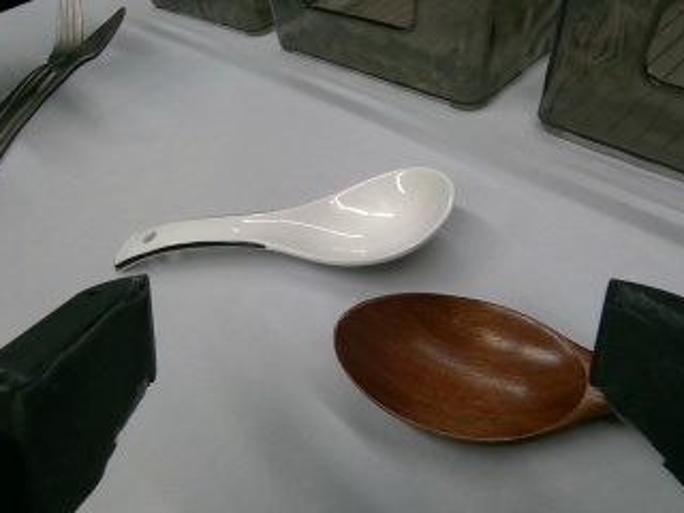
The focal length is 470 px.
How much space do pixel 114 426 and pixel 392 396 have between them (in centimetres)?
7.1

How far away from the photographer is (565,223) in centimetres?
16.6

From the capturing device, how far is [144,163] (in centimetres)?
23.3

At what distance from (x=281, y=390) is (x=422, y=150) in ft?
0.398

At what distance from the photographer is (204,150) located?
23.2cm

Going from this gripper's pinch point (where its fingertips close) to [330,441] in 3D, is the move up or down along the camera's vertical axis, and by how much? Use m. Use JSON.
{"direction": "down", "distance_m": 0.044}

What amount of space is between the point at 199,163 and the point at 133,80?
125mm

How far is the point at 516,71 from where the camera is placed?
0.741 ft

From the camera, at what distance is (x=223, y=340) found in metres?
0.154

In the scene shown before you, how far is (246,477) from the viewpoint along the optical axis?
0.405ft

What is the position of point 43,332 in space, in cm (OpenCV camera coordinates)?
(-4.1, 1.1, 6.3)

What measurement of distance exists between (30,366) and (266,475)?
0.274ft

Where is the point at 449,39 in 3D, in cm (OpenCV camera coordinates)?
(4.7, -9.4, 20.3)

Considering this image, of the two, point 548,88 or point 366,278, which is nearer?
point 366,278

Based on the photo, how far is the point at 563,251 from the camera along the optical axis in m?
0.158

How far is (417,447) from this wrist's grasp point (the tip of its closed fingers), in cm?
4.7

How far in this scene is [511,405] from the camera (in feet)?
0.390

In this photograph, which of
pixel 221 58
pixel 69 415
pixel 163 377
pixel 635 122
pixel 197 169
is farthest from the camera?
pixel 221 58

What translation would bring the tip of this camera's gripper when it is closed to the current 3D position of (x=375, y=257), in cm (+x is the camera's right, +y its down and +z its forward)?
(0.6, -0.6, 4.1)

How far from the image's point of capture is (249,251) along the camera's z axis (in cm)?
18.0

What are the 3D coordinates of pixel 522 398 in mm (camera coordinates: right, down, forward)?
(46, 36, 119)

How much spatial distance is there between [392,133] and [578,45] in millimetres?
80

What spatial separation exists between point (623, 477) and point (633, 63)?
13.3 centimetres

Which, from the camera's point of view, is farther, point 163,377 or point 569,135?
point 569,135

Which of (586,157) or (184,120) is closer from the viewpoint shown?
(586,157)

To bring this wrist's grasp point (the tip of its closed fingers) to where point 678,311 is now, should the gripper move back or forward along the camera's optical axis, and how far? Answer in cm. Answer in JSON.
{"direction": "back", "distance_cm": 4.0}

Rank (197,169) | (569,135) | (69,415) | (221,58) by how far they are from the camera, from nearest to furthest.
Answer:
(69,415), (569,135), (197,169), (221,58)
